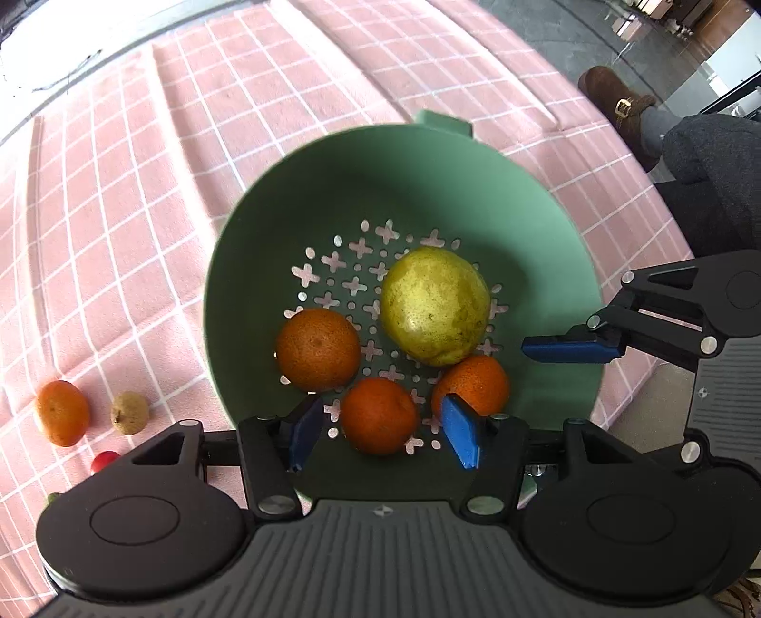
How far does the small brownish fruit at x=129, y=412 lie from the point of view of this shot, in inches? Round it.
I'd estimate 7 in.
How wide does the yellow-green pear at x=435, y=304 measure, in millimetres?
It's about 61 mm across.
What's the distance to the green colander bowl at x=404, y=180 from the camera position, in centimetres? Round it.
The green colander bowl at x=404, y=180 sits about 20 cm away.
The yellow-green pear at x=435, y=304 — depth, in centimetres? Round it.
Looks like 17 cm.
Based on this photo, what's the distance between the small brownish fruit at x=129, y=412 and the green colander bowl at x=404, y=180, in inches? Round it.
approx 9 in
